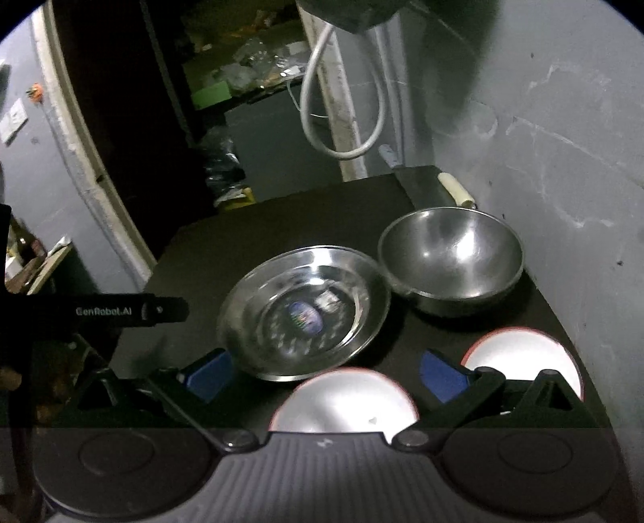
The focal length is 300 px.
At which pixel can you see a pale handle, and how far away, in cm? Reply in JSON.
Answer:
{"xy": [455, 189], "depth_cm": 36.0}

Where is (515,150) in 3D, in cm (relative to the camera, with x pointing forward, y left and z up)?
(22.4, -17.9, 12.4)

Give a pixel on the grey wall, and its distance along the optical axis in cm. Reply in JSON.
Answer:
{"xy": [564, 181], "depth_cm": 16.8}

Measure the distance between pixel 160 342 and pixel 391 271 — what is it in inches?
10.33

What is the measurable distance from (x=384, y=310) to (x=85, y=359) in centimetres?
125.7

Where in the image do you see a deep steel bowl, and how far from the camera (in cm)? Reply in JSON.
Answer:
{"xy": [451, 258], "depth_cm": 26.5}

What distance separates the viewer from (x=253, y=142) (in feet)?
3.26

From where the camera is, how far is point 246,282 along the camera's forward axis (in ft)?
0.99

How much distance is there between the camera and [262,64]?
1.45 m

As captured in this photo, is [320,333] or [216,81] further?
[216,81]

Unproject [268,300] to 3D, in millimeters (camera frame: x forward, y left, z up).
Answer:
(303, 61, -21)

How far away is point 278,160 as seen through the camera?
1.05 m

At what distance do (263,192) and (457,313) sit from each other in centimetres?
105.6

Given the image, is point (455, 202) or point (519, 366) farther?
point (455, 202)

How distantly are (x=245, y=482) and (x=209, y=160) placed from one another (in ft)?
5.89

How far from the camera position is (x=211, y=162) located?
60.37 inches

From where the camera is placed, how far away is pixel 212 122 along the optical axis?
161.8cm

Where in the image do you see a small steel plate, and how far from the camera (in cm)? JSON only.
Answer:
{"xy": [306, 318], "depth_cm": 28.0}

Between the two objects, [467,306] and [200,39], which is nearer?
[467,306]

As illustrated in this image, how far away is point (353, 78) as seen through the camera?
562 millimetres

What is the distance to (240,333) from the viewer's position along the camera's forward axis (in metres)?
0.27
